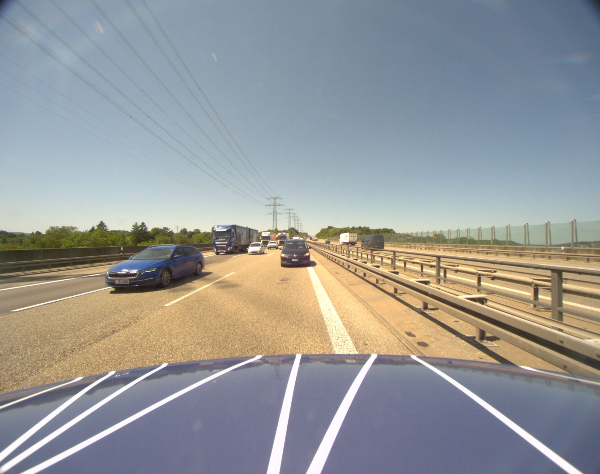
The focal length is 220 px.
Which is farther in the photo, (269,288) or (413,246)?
(413,246)

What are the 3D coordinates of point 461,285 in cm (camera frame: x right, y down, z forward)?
(530, 161, 736)

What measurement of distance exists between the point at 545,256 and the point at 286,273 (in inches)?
1041

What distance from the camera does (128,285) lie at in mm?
6855

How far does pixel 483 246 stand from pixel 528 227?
5.92m

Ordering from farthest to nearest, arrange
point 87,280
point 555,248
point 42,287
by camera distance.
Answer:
point 555,248, point 87,280, point 42,287

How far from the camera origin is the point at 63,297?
24.0ft

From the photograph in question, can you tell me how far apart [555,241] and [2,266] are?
134ft

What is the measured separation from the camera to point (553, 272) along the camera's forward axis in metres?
12.2

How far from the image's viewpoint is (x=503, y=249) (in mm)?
26116

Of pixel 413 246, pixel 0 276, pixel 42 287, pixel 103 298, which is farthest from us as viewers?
pixel 413 246

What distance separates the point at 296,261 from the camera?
12.3 metres

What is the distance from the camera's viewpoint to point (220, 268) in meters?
13.9

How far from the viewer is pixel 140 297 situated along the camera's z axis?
23.0 feet

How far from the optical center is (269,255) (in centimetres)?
2533

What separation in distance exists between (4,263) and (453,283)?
74.4ft

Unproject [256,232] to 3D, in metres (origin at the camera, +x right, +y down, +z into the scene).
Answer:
(-8.65, -0.90, 44.06)

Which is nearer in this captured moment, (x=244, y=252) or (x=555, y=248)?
(x=555, y=248)

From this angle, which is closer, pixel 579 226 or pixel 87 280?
pixel 87 280

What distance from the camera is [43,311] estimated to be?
5.80m

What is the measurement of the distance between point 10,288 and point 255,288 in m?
10.6

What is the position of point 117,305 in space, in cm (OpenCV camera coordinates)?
(-516, 192, 621)

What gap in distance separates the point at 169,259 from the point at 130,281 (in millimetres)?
1593
